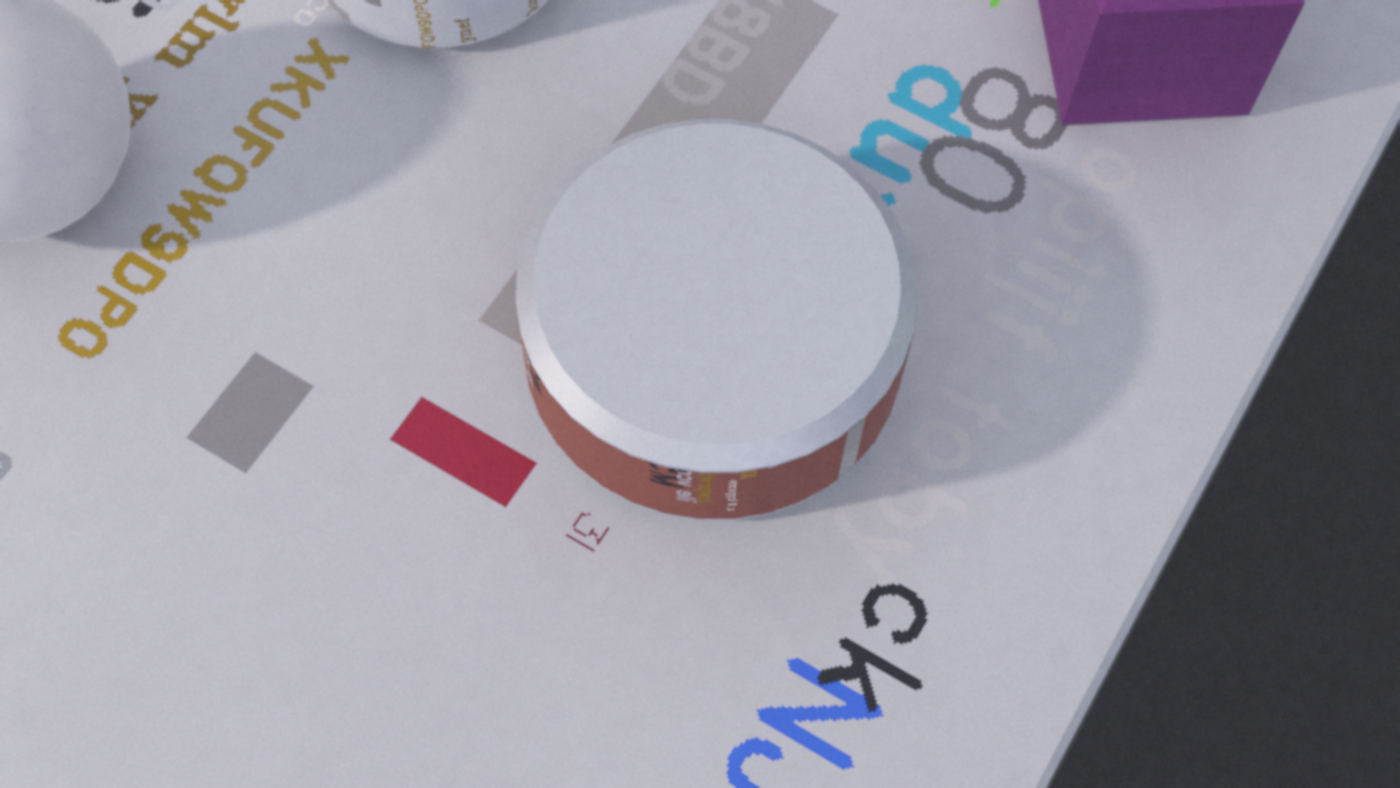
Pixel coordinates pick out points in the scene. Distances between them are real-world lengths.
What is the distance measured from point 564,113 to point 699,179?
0.205 ft

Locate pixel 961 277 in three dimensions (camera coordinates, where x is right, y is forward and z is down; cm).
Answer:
(6.1, 42.8, -2.7)

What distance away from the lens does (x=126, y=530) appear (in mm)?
397

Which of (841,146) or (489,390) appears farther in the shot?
(841,146)

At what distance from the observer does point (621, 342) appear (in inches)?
14.93

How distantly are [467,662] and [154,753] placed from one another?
0.066 metres

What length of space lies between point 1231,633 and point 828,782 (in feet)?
2.639

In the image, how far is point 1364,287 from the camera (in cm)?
122.7

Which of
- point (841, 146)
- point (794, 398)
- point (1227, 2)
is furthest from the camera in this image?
point (841, 146)

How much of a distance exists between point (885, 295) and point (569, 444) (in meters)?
0.074

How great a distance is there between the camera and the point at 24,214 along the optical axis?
0.397 meters

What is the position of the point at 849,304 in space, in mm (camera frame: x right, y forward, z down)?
(31, 384, -19)

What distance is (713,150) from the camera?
40.0 cm

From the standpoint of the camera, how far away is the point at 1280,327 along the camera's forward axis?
0.424 meters

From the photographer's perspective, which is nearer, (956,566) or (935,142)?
(956,566)

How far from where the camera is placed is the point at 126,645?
38.6cm

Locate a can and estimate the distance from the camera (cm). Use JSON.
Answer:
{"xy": [715, 317], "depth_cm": 38.2}

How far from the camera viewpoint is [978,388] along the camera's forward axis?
415 mm
